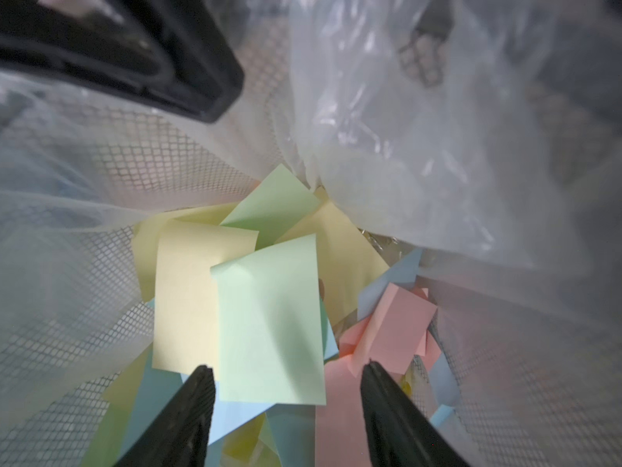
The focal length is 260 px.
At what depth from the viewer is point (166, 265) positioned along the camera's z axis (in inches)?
5.13

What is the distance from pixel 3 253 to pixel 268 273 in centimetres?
9.6

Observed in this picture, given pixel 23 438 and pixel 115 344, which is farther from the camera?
pixel 115 344

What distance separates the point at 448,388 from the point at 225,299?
14.7 centimetres

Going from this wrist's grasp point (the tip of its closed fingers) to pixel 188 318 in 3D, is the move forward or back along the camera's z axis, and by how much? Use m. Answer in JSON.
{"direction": "forward", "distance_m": 0.032}

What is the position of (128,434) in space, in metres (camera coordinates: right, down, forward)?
(-0.089, 0.091, 0.120)

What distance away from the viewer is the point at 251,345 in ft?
0.399

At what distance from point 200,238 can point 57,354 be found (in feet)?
0.269

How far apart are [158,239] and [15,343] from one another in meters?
0.067

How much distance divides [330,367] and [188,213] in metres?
0.116

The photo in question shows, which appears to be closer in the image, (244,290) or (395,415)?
(395,415)

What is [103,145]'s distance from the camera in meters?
0.080

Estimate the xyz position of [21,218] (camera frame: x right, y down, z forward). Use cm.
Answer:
(-9.8, -0.4, 7.8)

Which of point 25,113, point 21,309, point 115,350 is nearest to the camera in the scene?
point 25,113

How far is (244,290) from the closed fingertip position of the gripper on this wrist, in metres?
0.044

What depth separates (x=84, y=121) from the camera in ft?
0.231

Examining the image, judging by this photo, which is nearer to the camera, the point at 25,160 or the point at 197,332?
the point at 25,160

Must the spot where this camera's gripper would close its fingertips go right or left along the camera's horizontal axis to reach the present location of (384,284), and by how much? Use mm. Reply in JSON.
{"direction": "right", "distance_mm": 51}

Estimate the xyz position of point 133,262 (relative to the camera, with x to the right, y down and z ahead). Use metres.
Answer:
(-0.100, 0.015, 0.137)

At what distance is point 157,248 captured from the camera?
137 millimetres

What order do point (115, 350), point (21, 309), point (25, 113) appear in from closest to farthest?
point (25, 113), point (21, 309), point (115, 350)

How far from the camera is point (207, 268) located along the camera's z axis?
130mm

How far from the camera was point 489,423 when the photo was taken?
139mm

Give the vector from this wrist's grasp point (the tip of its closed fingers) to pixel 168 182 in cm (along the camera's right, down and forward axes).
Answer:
(-5.6, -7.1, 1.6)

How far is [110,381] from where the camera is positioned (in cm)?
13.3

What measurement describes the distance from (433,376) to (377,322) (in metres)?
0.071

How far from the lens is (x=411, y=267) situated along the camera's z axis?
0.170m
